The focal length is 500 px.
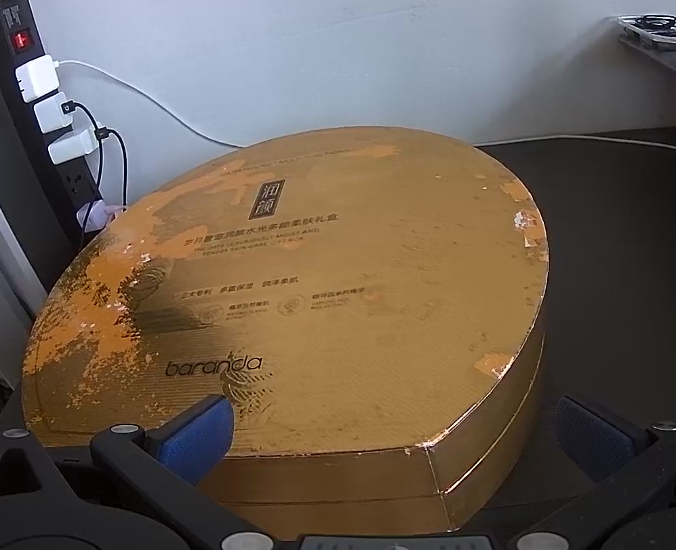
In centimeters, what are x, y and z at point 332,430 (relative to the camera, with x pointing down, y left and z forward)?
(6.5, 0.3, 20.6)

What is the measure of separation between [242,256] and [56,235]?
0.451 metres

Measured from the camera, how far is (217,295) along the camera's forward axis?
0.975 feet

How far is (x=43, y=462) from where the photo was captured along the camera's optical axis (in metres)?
0.072

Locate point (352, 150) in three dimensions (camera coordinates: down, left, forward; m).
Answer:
(-0.100, -0.010, 0.400)

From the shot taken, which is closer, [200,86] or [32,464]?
[32,464]

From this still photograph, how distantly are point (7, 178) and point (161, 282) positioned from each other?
39.8cm

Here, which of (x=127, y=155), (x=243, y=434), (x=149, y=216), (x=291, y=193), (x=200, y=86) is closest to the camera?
(x=243, y=434)

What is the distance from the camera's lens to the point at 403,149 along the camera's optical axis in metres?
0.380

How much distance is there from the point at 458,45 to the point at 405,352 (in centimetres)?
44.6

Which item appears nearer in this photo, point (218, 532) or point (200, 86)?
point (218, 532)

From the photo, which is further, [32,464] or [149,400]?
[149,400]

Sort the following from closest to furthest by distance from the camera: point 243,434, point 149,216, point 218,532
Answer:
point 218,532, point 243,434, point 149,216

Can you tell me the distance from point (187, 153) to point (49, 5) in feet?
1.022

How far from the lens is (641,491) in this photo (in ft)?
0.201

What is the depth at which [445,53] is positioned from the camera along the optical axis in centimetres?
54.6

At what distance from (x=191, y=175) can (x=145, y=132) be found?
0.274 metres

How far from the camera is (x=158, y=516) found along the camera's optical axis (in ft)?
0.219

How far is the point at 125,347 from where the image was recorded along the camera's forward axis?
0.285 meters

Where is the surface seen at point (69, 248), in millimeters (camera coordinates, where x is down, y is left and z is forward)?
(-37, 384, 647)

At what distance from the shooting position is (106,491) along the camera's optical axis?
0.083m

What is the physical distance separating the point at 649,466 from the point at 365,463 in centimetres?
14.7

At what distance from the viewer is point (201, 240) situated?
351mm
